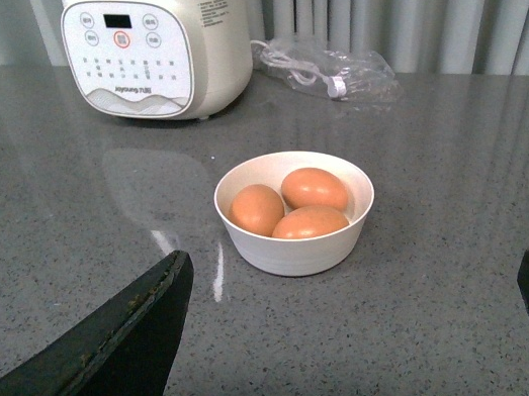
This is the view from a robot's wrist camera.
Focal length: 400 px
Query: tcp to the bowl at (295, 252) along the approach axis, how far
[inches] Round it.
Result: 5 inches
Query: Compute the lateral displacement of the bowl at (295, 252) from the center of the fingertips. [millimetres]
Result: left 21 millimetres
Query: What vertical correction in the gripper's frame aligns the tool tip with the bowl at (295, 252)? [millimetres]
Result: down 106 millimetres
